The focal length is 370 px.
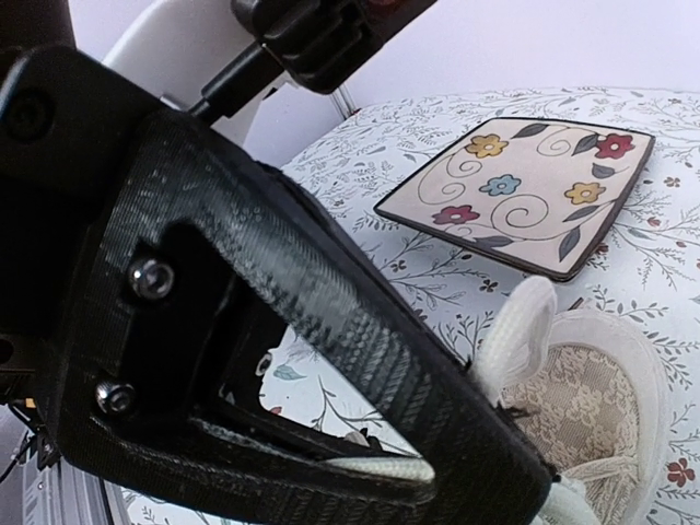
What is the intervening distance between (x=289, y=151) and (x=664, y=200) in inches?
26.90

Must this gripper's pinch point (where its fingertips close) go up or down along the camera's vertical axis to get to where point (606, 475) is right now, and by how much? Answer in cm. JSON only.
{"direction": "down", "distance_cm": 1.8}

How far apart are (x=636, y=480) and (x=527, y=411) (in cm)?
6.0

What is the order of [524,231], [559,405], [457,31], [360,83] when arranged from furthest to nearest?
[360,83] > [457,31] > [524,231] > [559,405]

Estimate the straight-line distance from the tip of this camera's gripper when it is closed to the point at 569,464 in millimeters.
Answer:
95

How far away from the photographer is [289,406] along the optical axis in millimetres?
241

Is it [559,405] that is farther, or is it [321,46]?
[559,405]

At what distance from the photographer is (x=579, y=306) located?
7.84 inches

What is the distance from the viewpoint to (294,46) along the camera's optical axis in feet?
0.219

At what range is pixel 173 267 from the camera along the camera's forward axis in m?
0.050

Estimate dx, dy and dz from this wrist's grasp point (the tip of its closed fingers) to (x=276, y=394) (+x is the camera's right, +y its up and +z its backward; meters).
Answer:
(-0.056, -0.044, -0.161)

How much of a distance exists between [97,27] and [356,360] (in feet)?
2.378

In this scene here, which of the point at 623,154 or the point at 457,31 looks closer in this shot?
the point at 623,154

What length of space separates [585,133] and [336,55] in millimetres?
342

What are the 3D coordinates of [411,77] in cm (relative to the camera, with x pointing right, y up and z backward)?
(11.4, 34.7, -64.3)

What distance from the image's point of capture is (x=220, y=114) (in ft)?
0.260

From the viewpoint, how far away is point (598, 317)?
13.3 cm

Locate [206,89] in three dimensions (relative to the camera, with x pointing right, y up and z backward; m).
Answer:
(-0.033, 0.039, -0.075)

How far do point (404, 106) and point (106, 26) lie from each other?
1.867 feet

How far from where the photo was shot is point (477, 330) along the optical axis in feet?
0.734

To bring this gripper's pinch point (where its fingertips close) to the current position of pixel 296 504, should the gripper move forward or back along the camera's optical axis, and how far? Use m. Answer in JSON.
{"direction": "back", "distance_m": 0.050}

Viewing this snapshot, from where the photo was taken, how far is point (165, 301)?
0.051 m

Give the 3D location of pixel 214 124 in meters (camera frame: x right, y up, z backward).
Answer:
(-0.033, 0.033, -0.083)

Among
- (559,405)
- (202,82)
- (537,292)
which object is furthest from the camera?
(559,405)

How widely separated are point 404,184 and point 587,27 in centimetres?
35.0

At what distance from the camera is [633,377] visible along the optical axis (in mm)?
114
